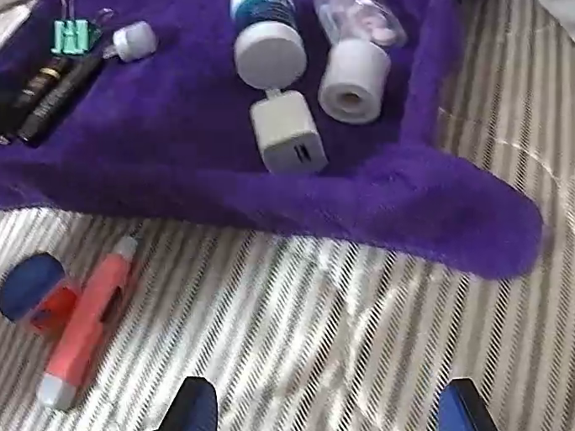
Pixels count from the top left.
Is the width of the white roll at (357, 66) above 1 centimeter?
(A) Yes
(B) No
A
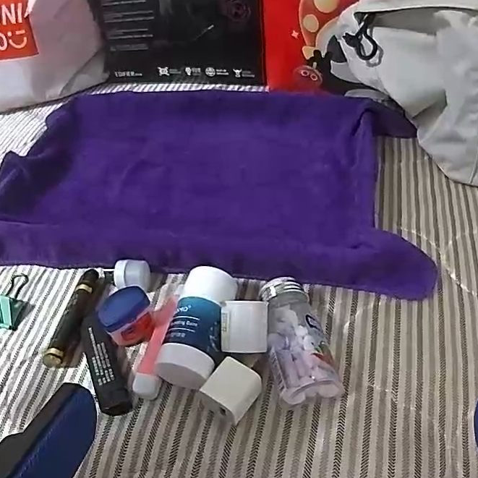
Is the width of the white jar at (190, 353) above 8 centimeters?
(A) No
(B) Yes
A
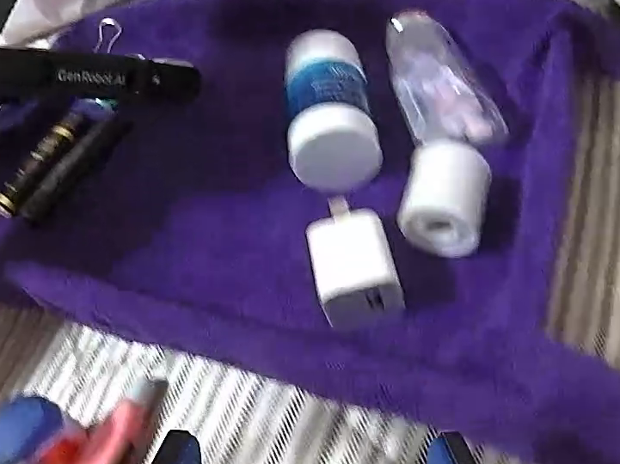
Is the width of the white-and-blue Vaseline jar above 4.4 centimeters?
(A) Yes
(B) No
B
